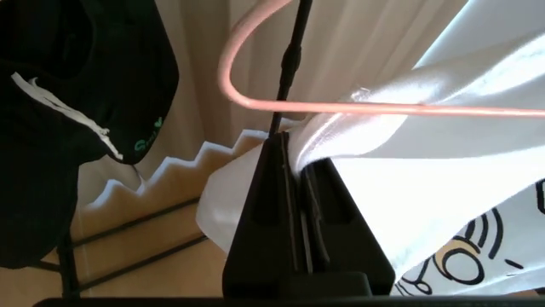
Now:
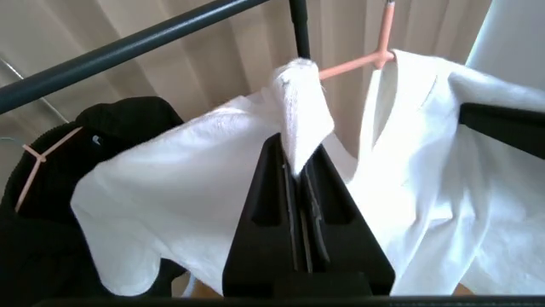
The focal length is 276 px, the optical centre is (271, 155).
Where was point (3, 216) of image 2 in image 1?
out of view
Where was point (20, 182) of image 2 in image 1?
out of view
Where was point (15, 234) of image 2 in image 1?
out of view
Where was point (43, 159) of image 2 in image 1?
out of view
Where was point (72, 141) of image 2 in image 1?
out of view
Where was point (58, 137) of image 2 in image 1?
out of view
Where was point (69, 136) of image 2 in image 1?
out of view
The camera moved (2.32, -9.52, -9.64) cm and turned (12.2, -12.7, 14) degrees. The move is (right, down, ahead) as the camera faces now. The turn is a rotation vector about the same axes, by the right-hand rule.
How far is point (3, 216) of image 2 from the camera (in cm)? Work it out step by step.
Match in image 1: out of view, so can't triangulate
Estimated depth ≈ 28.9 cm
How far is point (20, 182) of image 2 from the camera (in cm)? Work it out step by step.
Match in image 1: out of view, so can't triangulate
Estimated depth ≈ 30.7 cm
